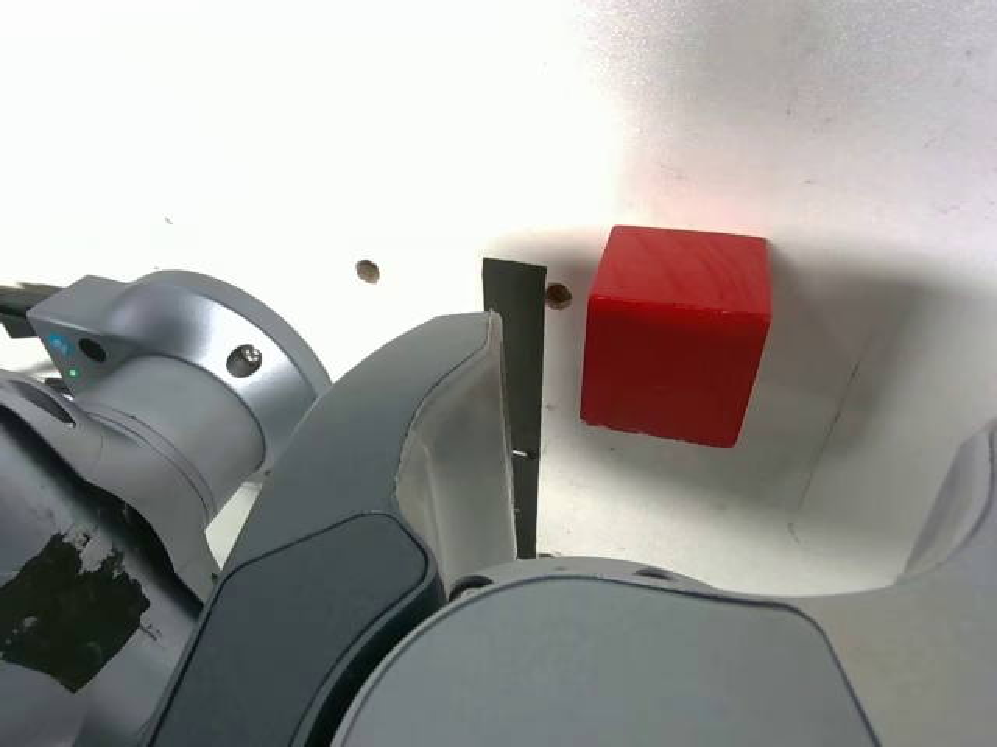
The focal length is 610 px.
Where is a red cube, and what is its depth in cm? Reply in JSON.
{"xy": [679, 299], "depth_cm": 13.7}
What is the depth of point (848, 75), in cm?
13.1
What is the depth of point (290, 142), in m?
0.182
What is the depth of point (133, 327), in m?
0.222
